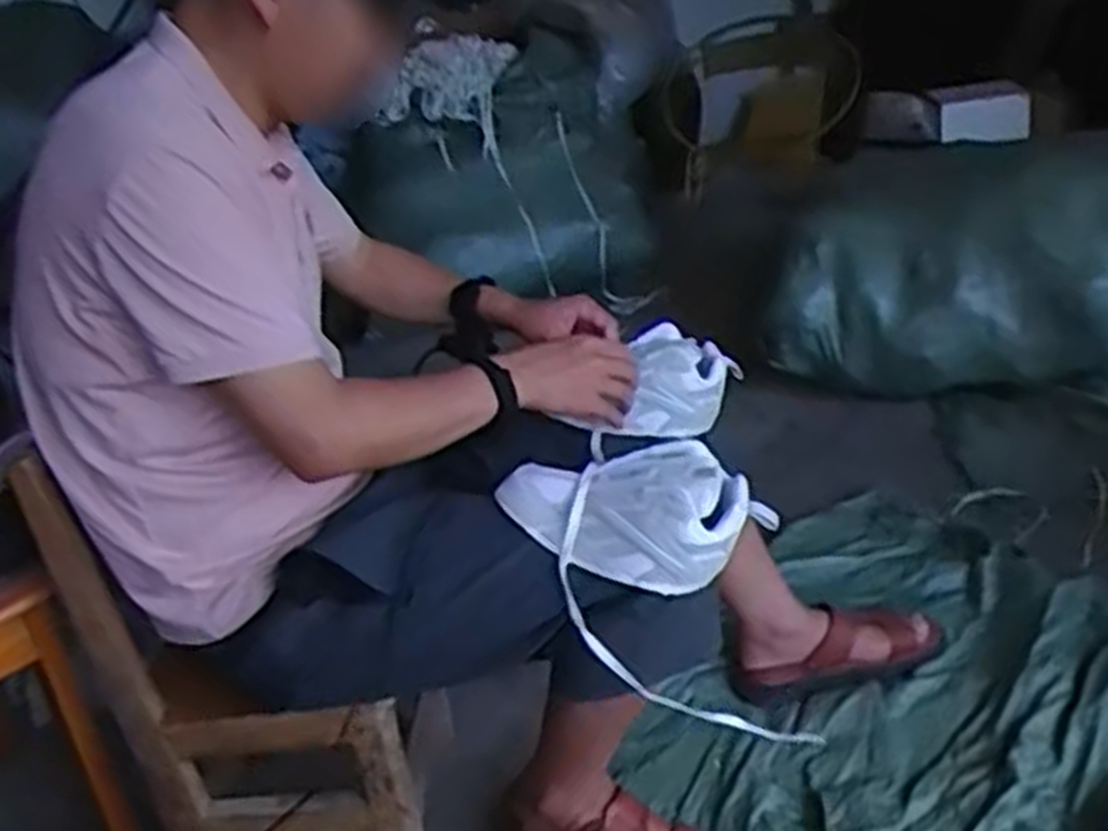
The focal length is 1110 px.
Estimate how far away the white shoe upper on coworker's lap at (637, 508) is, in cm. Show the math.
Opposite edges: (495, 492), (778, 524)
Physical size ~ 32.2 cm
Size in the image = sqrt((778 - 495)**2 + (524 - 492)**2) = 285 px
Distance = focal length * physical size / size in the image = 1110 * 32.2 / 285 = 125.4 cm
